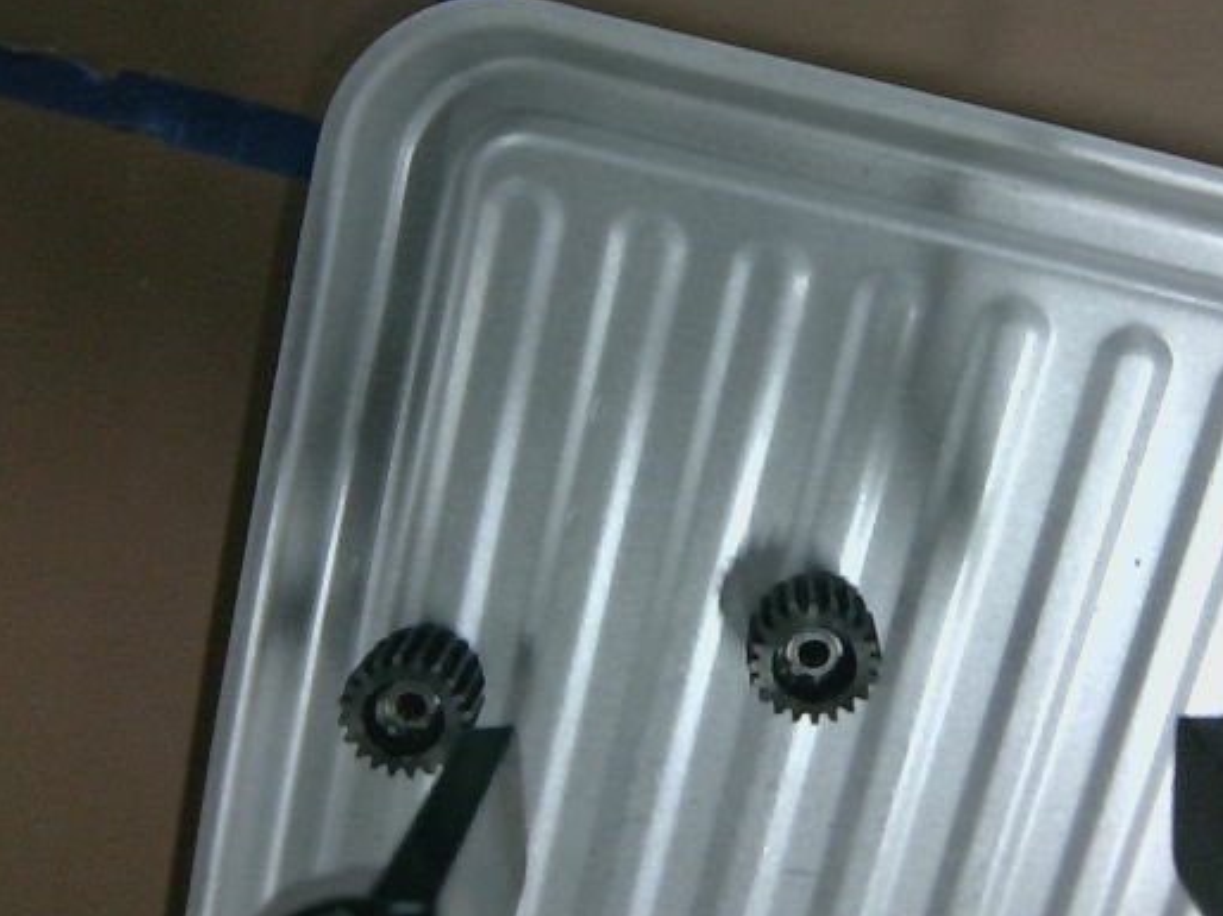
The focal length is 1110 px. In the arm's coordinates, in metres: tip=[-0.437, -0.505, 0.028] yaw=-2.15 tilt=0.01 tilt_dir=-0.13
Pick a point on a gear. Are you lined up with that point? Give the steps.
Gear: pixel (814, 648)
Going straight down, the gripper lands at: (834, 705)
Gap right in the picture ≈ -0.003 m
Gap up in the picture ≈ 0.008 m
Picture right, in the arm's axes = (cos(yaw), sin(yaw)) = (cos(-2.15), sin(-2.15)) = (-0.547, -0.837)
Picture up, in the arm's axes = (-sin(yaw), cos(yaw)) = (0.837, -0.547)
Move = gap right · picture right + gap up · picture up = -0.003 · (-0.547, -0.837) + 0.008 · (0.837, -0.547) = (0.008, -0.002) m
New position = tip + move = (-0.437, -0.505) + (0.008, -0.002) = (-0.429, -0.507) m
Distance to move = √(0.008² + (-0.002)²) = 0.008 m
Lined up (within 0.02 m)? 0.008 < 0.02, so yes
